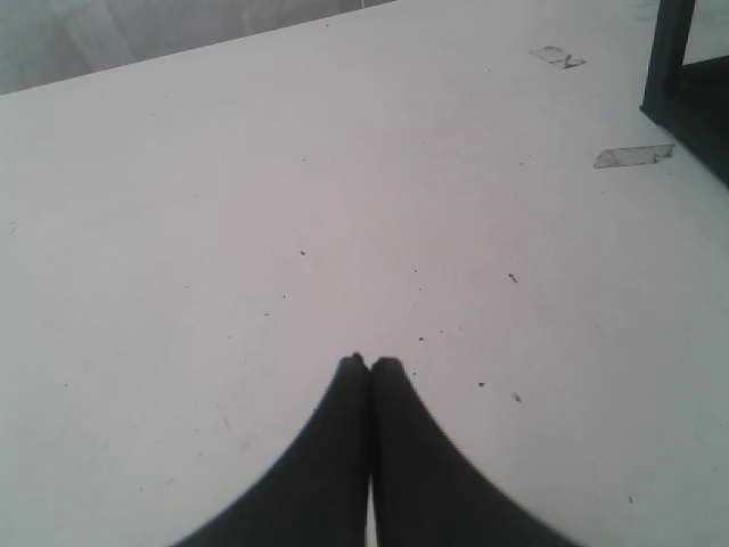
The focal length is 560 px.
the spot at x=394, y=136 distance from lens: 44.6 centimetres
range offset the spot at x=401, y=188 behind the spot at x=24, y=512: 13.4 centimetres
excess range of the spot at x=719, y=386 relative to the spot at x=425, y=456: 16.4 centimetres
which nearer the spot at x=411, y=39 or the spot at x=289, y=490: The spot at x=289, y=490
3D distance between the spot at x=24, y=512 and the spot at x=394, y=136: 33.4 centimetres
